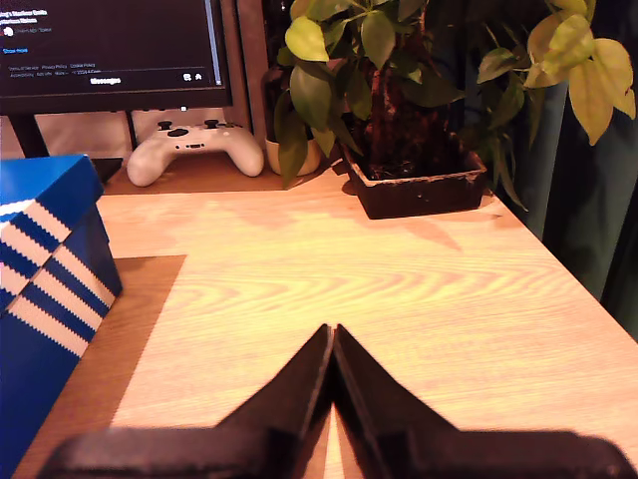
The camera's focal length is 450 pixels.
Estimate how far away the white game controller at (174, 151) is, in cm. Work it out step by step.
Physical span ≈ 14.8 cm
Edge pixels: (130, 156), (257, 144)
Span in pixels = √((257 - 130)² + (156 - 144)²) = 128 px
Distance = focal length · physical span / span in pixels = 450 · 14.8 / 128 = 52.0 cm
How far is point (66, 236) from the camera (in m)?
0.281
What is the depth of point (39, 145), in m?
0.549
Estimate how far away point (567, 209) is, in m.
0.538
